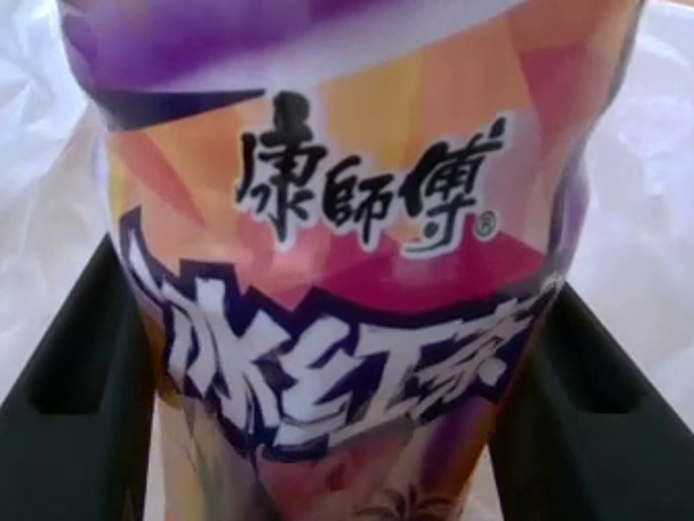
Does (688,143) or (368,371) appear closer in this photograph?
(368,371)

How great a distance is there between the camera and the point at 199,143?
0.063m

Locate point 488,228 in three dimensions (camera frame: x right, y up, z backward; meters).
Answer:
(0.014, 0.003, -0.070)

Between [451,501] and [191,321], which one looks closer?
[191,321]

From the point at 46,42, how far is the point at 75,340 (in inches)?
3.25

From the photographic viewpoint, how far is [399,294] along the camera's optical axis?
70 mm

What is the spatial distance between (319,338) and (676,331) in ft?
0.439

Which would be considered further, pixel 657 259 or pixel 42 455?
pixel 657 259

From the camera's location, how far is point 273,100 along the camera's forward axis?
0.059 metres

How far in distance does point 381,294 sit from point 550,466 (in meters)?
0.032

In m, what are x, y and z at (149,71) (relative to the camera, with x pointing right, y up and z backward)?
(-0.018, 0.017, -0.060)

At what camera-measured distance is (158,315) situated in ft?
0.267

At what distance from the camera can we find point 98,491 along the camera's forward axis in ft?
0.227

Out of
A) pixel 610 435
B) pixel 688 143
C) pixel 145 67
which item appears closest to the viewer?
pixel 145 67

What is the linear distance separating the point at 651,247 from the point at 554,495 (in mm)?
102

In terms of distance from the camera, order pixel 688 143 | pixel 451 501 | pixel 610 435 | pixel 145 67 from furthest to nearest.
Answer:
pixel 688 143 → pixel 451 501 → pixel 610 435 → pixel 145 67

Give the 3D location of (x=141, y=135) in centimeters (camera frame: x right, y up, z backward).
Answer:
(-2.0, 1.2, -6.5)

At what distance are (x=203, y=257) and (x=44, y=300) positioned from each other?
11.9 centimetres

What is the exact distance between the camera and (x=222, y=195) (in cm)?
6.5

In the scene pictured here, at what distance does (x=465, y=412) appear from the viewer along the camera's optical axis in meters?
0.089

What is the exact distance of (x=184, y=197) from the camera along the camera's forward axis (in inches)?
2.64

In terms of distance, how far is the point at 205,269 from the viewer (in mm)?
71

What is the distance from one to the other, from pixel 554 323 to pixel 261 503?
1.89 inches
